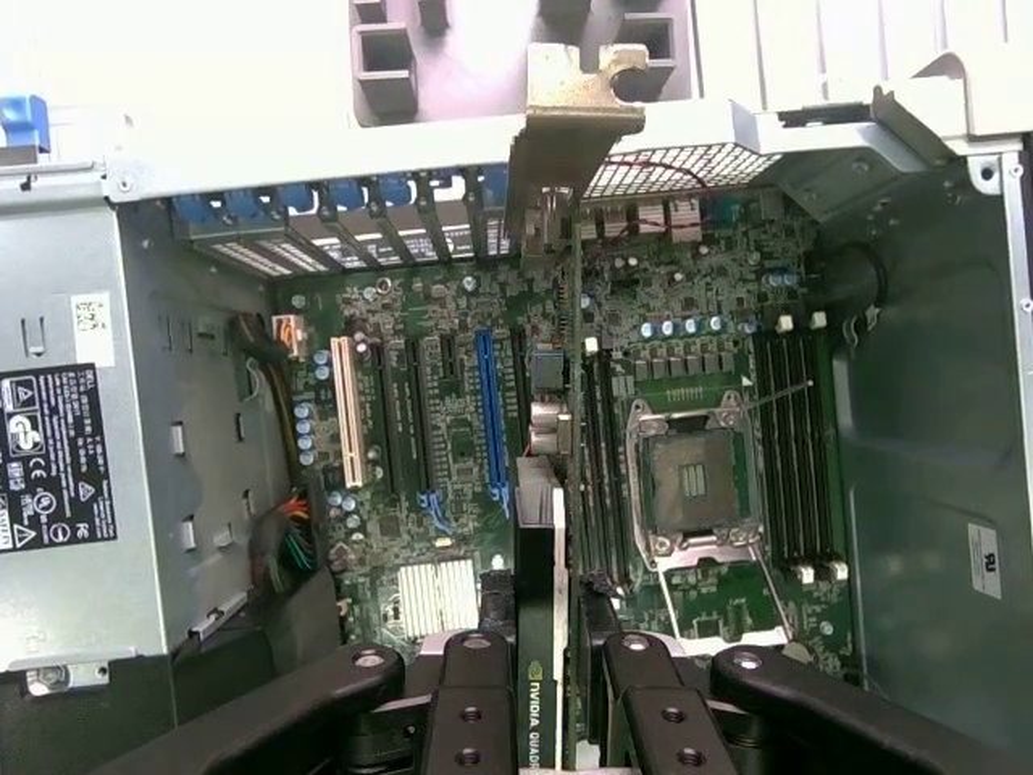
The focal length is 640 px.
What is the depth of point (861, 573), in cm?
37.5
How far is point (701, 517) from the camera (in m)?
0.38
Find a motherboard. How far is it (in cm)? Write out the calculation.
Location: (431, 378)
Edges: (321, 488), (833, 428)
Size in pixels = sqrt((833 - 321)^2 + (488 - 428)^2) = 516 px
True size: about 30.7 cm
Depth = focal length * true size / size in pixels = 640 * 30.7 / 516 = 38.1 cm
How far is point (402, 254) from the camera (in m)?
0.34
